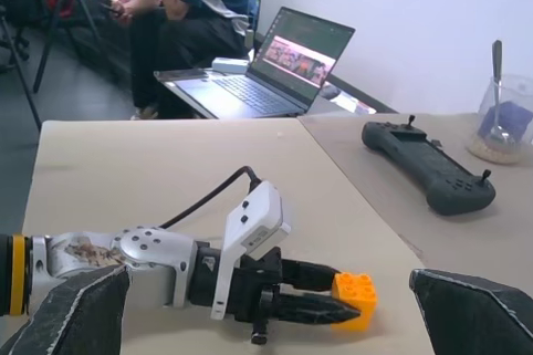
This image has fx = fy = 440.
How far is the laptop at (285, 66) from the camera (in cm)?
106.8
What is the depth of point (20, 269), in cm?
28.3
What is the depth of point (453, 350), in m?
0.086
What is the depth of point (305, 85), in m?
1.116
